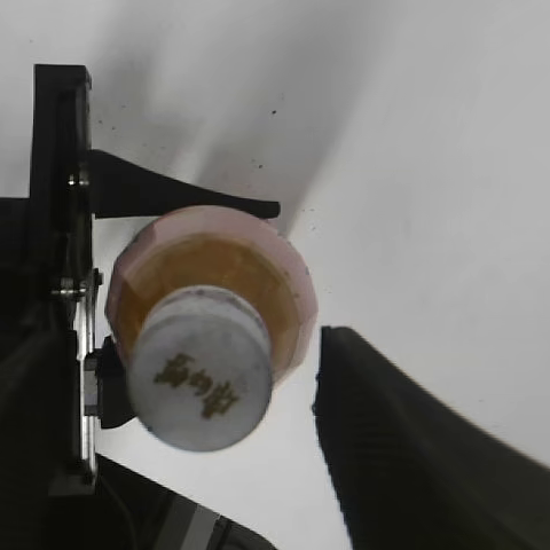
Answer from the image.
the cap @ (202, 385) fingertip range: 19 mm.
